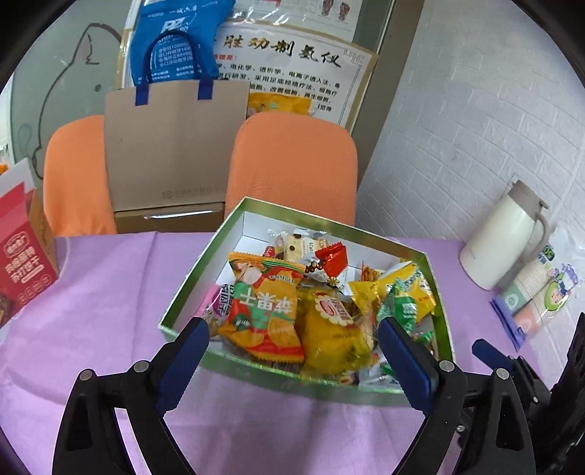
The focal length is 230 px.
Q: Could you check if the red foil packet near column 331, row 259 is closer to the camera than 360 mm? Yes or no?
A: Yes.
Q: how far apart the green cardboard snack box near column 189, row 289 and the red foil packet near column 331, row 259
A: Roughly 141 mm.
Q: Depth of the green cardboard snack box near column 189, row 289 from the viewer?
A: Roughly 192 mm.
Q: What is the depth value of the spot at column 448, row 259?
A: Roughly 436 mm.
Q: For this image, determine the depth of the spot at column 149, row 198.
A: Roughly 563 mm.
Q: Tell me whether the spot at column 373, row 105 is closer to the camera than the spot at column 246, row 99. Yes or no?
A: No.
